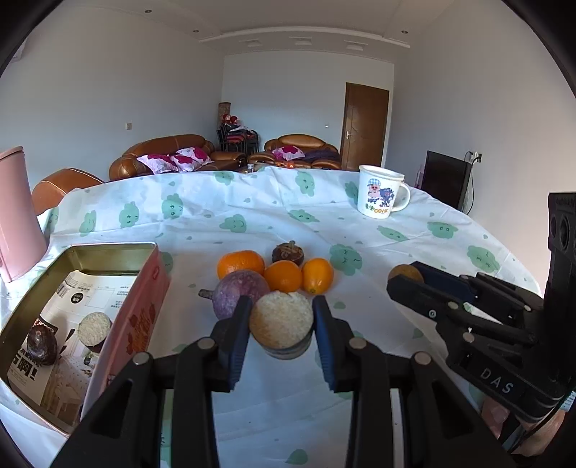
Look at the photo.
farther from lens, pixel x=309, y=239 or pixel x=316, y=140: pixel x=316, y=140
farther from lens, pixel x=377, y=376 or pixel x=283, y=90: pixel x=283, y=90
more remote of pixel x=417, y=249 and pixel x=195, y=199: pixel x=195, y=199
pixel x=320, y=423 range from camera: 108 millimeters
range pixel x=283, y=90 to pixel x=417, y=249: 4576 millimeters
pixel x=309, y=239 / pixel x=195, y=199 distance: 238 millimeters
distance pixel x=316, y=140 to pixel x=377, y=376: 4233 millimeters
